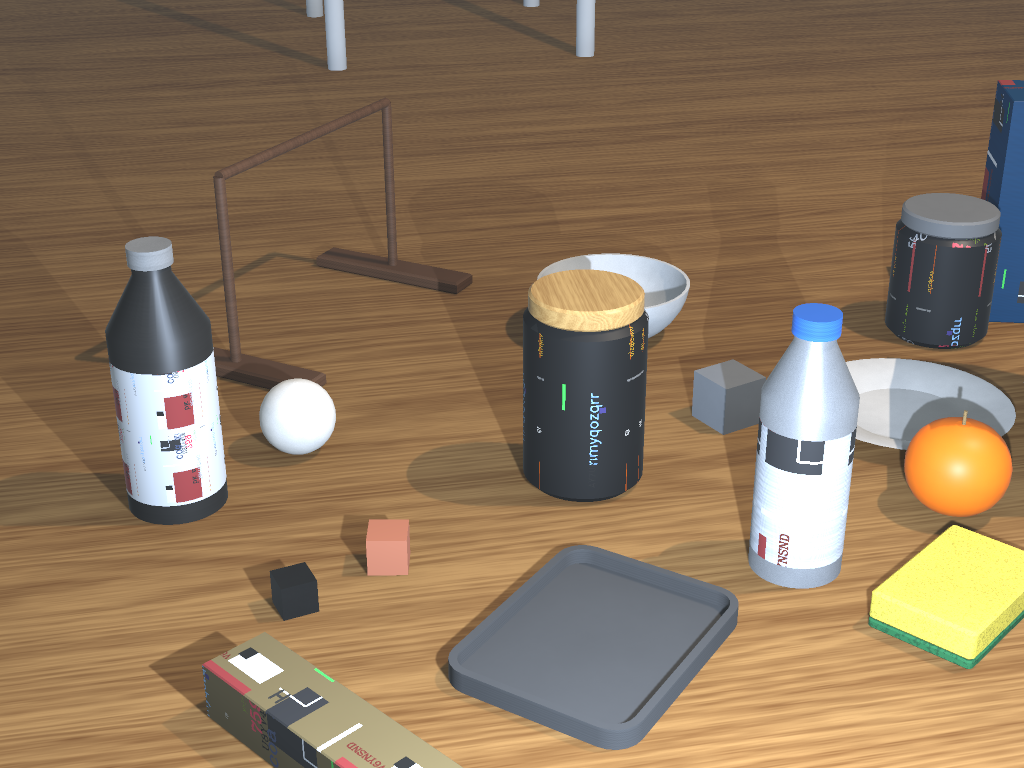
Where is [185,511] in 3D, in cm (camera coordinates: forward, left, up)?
(101.7, 22.6, -8.8)

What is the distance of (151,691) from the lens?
85.3cm

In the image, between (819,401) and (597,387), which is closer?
(819,401)

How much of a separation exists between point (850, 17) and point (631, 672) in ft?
6.159

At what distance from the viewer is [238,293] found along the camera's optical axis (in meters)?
1.398

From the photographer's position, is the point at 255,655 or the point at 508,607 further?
the point at 508,607

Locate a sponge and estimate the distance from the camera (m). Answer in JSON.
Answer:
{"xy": [953, 597], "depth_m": 0.890}

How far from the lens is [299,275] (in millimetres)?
1439

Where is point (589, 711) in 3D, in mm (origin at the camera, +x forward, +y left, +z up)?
(830, -44, -185)

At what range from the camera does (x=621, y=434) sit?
102.3cm

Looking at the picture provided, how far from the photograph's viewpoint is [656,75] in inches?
84.24

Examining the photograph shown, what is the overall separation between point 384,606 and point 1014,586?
1.280 feet

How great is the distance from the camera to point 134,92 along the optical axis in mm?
2065

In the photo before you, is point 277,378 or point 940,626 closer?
point 940,626

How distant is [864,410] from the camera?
116.3 cm

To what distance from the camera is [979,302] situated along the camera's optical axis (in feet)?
4.130

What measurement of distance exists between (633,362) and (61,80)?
140.7 cm

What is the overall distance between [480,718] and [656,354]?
1.671 ft
